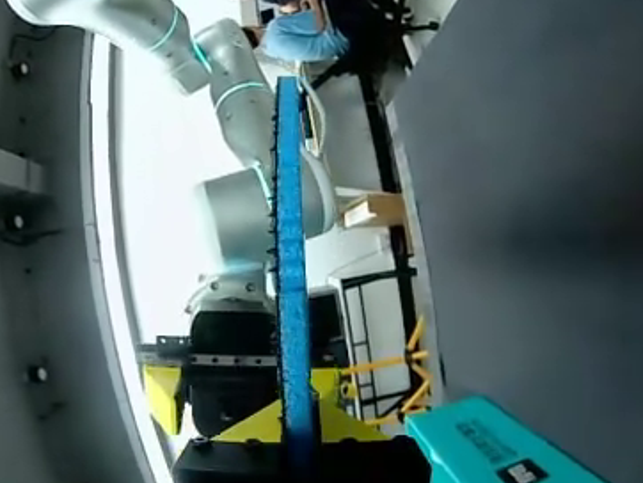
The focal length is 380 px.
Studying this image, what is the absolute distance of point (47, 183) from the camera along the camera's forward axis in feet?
8.376

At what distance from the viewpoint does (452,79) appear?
22.54 inches

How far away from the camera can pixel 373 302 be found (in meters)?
3.270

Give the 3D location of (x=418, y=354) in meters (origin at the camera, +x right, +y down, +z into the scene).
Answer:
(0.606, 0.692, 2.202)

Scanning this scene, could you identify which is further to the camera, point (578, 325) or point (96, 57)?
point (96, 57)

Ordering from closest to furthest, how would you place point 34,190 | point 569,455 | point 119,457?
point 569,455 < point 34,190 < point 119,457

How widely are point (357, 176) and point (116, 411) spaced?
3.004 meters

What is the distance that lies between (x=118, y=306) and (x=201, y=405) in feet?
9.469

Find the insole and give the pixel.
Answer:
(290, 286)

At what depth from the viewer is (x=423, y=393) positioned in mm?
2670

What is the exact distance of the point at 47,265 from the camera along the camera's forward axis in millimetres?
2592

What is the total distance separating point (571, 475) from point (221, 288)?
0.476m

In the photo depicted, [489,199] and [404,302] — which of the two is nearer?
[489,199]

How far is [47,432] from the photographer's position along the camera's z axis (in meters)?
2.200

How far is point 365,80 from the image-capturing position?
337.8cm

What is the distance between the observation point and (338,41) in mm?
2012

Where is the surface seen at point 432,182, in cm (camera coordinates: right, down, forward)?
(23.2, -12.5, 75.3)

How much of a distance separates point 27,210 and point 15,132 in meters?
0.755
